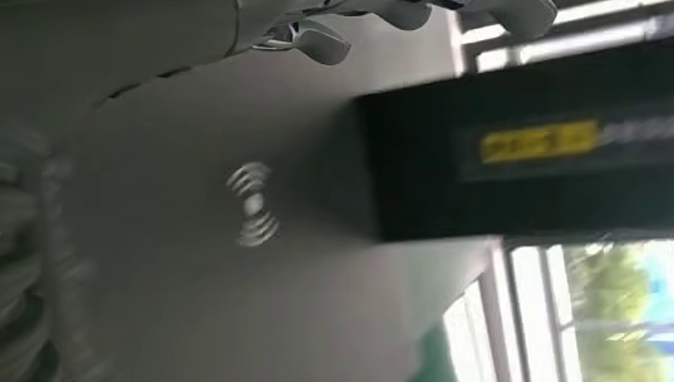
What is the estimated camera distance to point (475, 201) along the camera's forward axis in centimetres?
45.0

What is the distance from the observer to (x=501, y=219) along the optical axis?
0.44m

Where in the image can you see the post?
(634, 153)

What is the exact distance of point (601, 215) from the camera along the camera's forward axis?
396 millimetres

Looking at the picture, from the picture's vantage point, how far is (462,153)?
0.45 m

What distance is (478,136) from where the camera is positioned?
1.452 feet

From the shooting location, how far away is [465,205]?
45.4 cm

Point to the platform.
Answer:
[246,279]
